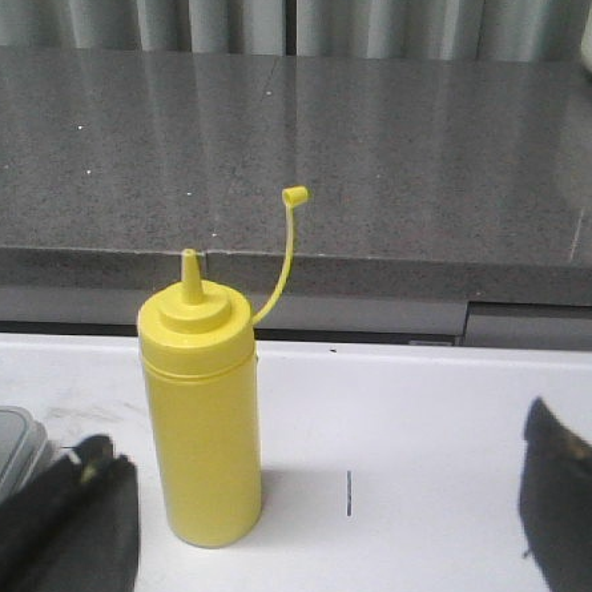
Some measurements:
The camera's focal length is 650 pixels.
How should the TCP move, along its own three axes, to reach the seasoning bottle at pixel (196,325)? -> left 0.063 meters / down 0.059 meters / forward 0.208 meters
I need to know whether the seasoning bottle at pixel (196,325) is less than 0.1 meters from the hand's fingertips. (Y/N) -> N
